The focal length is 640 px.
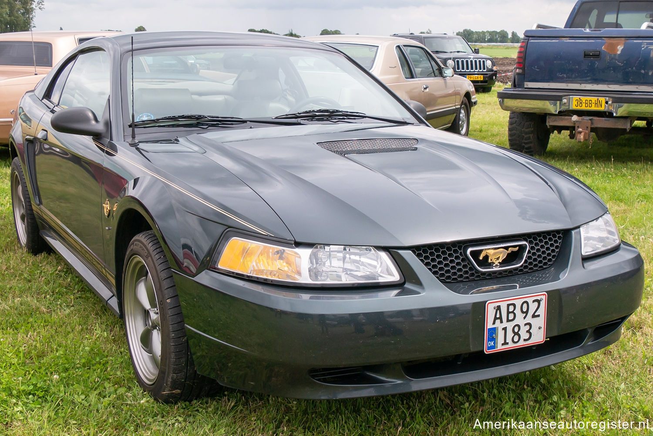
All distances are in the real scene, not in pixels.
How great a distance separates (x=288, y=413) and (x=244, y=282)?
2.20ft

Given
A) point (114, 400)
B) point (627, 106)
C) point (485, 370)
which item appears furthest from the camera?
point (627, 106)

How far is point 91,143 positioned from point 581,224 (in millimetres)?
2131

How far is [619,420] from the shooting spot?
2.30 meters

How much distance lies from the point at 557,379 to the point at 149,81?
2212 millimetres

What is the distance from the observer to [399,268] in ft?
6.35

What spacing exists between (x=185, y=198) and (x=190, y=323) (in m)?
0.42

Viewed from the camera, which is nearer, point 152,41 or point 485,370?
point 485,370

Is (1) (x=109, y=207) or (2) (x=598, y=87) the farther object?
(2) (x=598, y=87)

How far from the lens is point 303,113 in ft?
10.4

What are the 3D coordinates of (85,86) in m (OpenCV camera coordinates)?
(-1.31, -0.71, 3.50)

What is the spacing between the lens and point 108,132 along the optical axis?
2840 millimetres

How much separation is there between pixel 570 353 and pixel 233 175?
1315 millimetres

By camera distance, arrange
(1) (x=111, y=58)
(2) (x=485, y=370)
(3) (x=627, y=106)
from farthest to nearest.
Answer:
(3) (x=627, y=106) → (1) (x=111, y=58) → (2) (x=485, y=370)

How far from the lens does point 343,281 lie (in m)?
1.90

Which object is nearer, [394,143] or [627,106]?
[394,143]

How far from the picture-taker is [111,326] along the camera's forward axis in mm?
3145

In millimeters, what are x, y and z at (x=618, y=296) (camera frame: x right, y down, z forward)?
(1008, 271, 2219)

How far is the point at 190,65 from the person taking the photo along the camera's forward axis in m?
3.14

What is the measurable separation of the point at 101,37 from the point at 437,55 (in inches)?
595

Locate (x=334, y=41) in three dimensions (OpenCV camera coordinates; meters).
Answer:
(0.09, -2.14, 7.80)

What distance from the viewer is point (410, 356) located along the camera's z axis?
1.89 m

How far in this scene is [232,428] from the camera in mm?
2262
